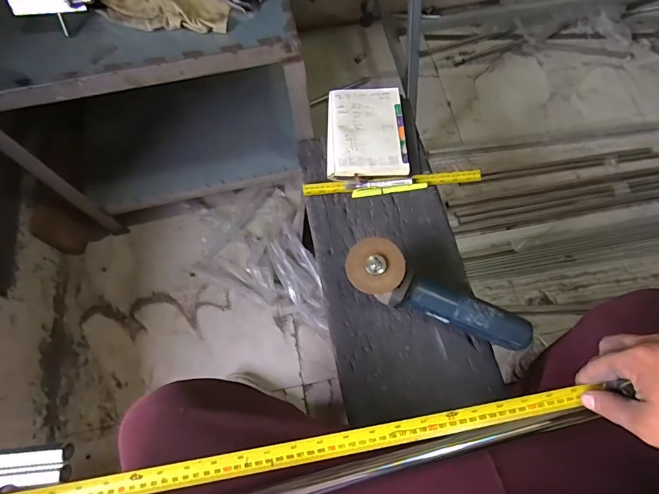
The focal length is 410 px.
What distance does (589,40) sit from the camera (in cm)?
132.9

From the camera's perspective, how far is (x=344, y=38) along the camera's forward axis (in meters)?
1.451

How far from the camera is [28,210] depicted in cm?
106.6

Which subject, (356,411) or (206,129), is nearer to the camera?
(356,411)

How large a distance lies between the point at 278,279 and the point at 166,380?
37.4 centimetres

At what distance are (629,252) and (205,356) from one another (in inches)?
46.63

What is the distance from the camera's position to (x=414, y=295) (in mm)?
627

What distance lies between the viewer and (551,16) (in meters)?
1.369

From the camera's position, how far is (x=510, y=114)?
1295mm

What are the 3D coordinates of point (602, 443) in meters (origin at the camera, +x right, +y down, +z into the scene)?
(0.298, 0.214, 0.427)

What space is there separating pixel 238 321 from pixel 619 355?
0.909 metres

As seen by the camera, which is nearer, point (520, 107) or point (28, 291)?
point (28, 291)

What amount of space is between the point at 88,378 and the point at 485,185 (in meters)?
1.191

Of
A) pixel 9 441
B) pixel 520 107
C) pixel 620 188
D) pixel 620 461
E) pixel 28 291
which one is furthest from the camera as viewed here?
pixel 520 107

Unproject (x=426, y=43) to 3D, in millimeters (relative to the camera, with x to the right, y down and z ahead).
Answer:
(340, -711, 1402)

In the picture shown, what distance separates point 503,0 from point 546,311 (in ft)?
3.592

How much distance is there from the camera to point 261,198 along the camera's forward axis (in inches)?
48.04

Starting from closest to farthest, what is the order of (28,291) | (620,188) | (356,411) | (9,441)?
(356,411) < (9,441) < (28,291) < (620,188)

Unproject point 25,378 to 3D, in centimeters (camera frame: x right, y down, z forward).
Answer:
(-69.1, 30.2, 99.2)

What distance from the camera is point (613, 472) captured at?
41.5cm

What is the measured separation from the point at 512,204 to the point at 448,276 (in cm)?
61.6

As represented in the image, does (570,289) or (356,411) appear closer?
(356,411)

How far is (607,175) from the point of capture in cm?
119.0
